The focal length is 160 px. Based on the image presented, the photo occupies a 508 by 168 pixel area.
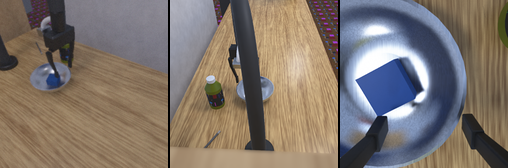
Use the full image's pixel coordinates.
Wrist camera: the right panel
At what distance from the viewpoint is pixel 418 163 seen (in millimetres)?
192

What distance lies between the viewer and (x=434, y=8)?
0.156m

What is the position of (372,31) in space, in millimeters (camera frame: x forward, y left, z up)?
(152, 49, 50)

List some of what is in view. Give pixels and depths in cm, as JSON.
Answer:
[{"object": "bowl", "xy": [366, 47], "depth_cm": 16.0}, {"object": "block", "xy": [387, 87], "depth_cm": 14.5}]

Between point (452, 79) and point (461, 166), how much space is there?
4.54 inches

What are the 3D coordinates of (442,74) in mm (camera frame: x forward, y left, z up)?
(154, -18, 9)

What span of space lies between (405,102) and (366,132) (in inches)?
2.30

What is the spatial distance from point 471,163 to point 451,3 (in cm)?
18.1

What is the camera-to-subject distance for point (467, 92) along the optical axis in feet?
0.568

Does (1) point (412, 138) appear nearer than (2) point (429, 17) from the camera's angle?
No

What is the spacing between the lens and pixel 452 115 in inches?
5.63

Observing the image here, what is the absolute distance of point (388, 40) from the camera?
0.519 feet

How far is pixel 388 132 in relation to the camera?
17.0cm

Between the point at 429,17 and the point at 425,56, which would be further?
the point at 425,56

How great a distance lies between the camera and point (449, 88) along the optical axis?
0.491 feet

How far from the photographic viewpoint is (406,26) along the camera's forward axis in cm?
14.5

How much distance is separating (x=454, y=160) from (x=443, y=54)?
129 millimetres
